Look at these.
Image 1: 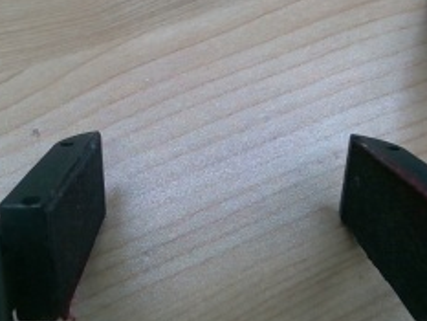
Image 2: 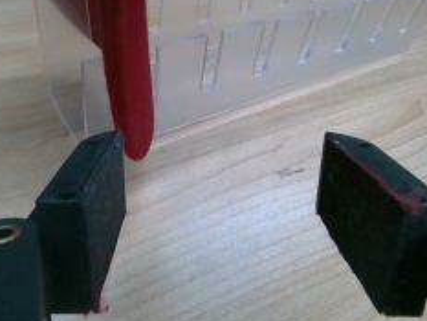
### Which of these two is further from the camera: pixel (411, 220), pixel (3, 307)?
Pixel (411, 220).

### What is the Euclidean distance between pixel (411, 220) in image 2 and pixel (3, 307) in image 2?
6.9 cm.

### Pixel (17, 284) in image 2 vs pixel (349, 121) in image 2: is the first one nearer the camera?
Yes.

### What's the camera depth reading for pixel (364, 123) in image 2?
37.3 cm.

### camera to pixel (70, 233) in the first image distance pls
7.7 cm.

